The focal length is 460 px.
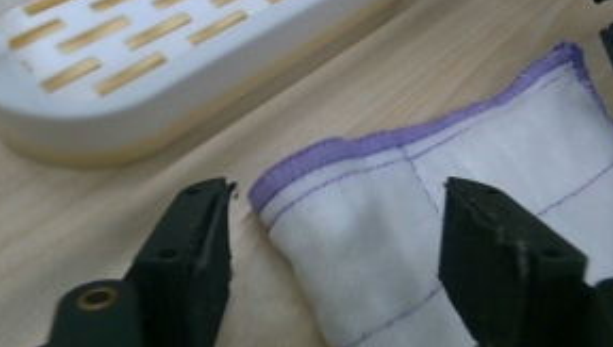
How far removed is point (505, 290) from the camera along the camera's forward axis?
73 millimetres

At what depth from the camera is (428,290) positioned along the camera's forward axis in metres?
0.103

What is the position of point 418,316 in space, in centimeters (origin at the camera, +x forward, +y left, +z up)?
(10.0, -2.4, -3.1)

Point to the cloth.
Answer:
[507,147]

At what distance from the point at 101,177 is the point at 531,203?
12.1 centimetres

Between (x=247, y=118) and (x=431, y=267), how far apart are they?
2.80 inches

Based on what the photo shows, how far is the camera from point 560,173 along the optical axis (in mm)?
145

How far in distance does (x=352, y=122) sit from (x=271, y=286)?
60mm

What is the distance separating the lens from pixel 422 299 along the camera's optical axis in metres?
0.101

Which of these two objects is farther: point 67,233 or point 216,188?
point 67,233

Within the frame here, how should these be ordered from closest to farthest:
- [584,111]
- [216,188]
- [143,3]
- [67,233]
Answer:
1. [216,188]
2. [67,233]
3. [143,3]
4. [584,111]

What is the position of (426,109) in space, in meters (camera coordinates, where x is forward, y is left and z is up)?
(0.160, -0.041, 0.022)

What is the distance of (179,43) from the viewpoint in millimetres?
137

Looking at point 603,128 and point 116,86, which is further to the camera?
point 603,128

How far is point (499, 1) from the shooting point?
19.6 centimetres

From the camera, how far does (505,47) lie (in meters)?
0.183

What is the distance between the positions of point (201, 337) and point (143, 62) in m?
0.087

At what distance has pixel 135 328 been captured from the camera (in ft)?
0.198
